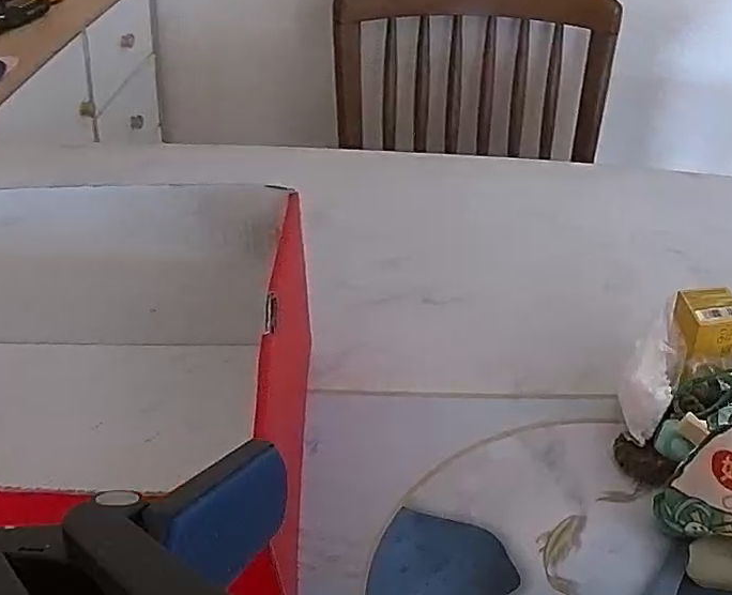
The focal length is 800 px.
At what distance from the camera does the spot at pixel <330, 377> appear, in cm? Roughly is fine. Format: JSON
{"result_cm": 48}
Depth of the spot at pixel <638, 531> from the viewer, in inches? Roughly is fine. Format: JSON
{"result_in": 15}
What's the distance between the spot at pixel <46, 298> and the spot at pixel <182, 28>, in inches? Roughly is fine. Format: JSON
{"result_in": 38}
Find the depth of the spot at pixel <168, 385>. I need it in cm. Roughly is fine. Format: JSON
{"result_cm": 47}
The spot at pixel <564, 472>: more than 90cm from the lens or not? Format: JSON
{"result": false}
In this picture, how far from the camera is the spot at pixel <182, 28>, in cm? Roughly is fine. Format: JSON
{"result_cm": 131}
